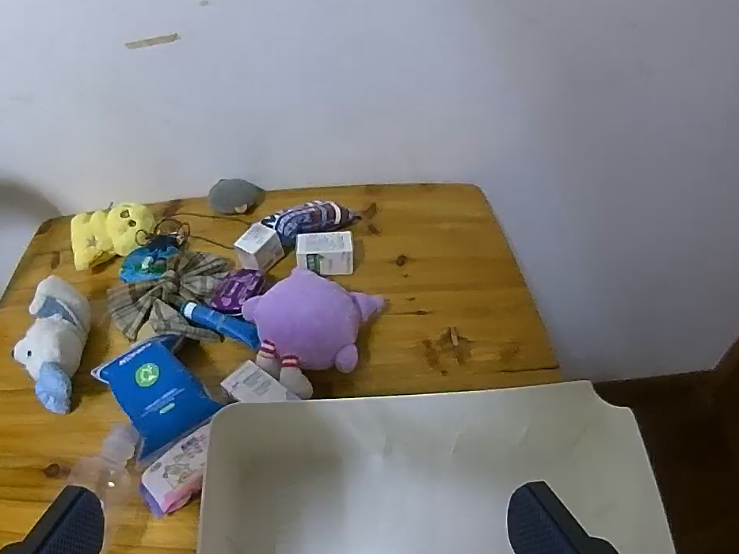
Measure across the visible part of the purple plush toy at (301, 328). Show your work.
True size ≈ 12.3 cm
Edge pixels: (245, 302), (357, 355)
Apparent size = √((357 − 245)² + (355 − 302)²) = 124 px
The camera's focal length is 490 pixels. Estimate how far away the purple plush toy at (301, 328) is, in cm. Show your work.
Distance = focal length × true size ÷ apparent size = 490 × 12.3 ÷ 124 = 48.6 cm
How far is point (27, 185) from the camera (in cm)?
70.2
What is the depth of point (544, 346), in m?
0.460
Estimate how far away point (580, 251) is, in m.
0.789
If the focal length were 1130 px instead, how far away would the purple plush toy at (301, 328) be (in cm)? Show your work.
Distance = focal length × true size ÷ apparent size = 1130 × 12.3 ÷ 124 = 112.1 cm
